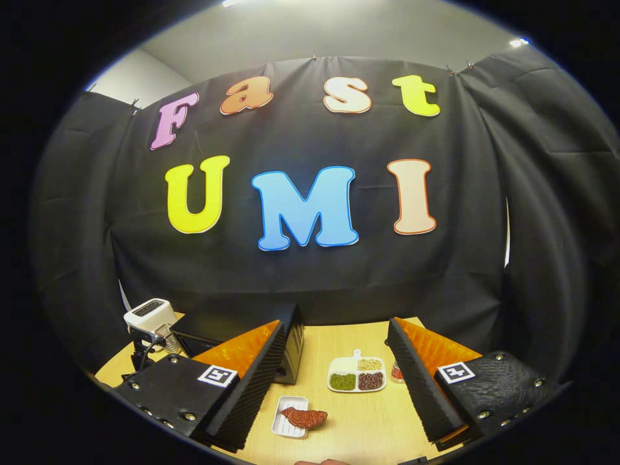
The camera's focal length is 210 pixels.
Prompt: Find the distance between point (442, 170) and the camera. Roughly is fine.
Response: roughly 23 in

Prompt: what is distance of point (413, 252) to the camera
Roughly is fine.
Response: roughly 24 in

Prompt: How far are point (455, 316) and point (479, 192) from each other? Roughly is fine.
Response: roughly 22 in

